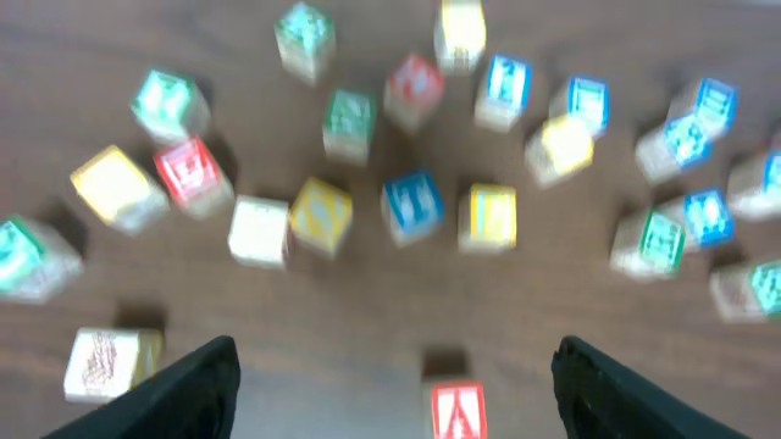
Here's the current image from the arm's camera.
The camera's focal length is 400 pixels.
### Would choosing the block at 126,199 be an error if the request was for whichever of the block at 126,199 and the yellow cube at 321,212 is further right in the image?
yes

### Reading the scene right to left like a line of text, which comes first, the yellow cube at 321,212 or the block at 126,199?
the yellow cube

